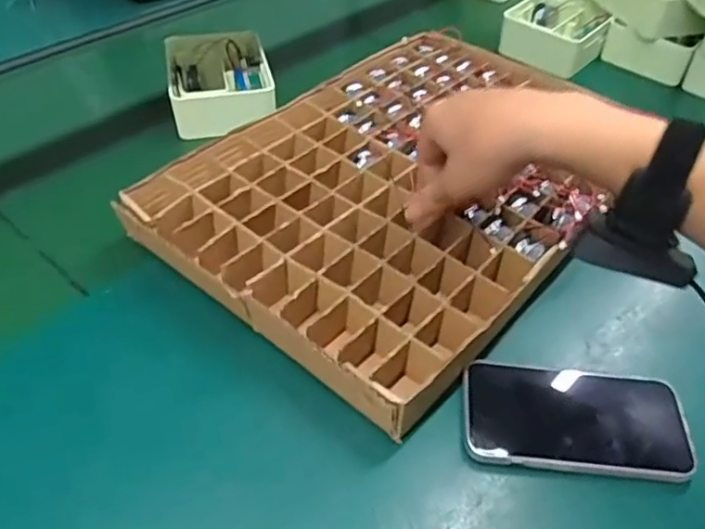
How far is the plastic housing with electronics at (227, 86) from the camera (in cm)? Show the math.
Edges: (167, 86), (275, 87)
True size ≈ 11.8 cm
Size in the image = √((275 - 167)² + (87 - 86)²) = 108 px
Focal length ≈ 630 px
Distance = focal length · true size / size in the image = 630 · 11.8 / 108 = 68.8 cm
